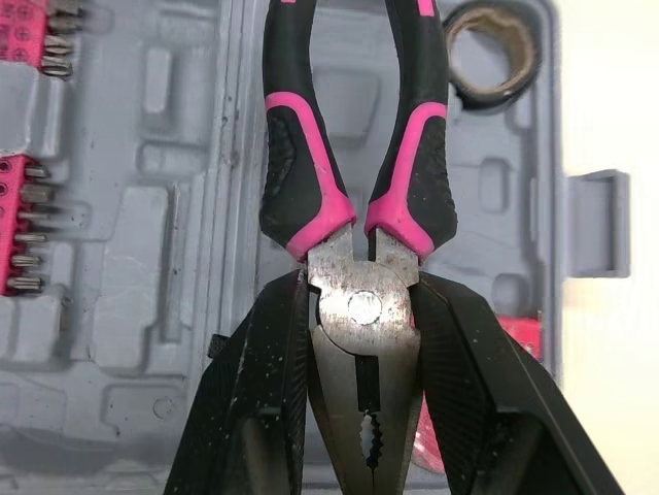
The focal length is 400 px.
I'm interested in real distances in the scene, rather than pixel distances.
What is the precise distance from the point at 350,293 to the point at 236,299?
6.6 centimetres

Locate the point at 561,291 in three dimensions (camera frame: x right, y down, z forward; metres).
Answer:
(0.089, 0.017, 0.154)

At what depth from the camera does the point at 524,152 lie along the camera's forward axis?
16.5 cm

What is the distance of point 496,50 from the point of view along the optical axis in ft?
0.549

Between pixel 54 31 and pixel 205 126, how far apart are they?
0.064 metres

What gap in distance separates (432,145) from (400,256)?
0.028 m

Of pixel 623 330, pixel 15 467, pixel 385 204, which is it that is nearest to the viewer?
pixel 385 204

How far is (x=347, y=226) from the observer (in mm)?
91

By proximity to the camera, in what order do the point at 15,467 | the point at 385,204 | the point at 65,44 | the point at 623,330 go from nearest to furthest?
the point at 385,204, the point at 15,467, the point at 65,44, the point at 623,330

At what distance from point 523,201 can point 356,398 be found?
12.1cm

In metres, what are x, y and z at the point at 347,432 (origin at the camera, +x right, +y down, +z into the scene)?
(0.003, 0.037, 0.079)

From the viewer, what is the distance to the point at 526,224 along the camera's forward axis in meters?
0.162

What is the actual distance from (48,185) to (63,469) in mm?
95

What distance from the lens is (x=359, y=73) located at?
16.2 centimetres

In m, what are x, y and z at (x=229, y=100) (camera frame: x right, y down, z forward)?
(-0.037, -0.053, 0.144)

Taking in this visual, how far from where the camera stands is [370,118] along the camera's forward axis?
160 mm

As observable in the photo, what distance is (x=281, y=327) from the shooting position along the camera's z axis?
0.070m

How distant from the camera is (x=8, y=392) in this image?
0.439ft

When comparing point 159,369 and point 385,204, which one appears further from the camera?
point 159,369

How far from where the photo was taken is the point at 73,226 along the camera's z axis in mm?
141

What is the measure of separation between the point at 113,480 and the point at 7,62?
0.465 feet

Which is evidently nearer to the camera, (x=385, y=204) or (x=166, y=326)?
(x=385, y=204)

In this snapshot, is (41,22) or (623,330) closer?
(41,22)
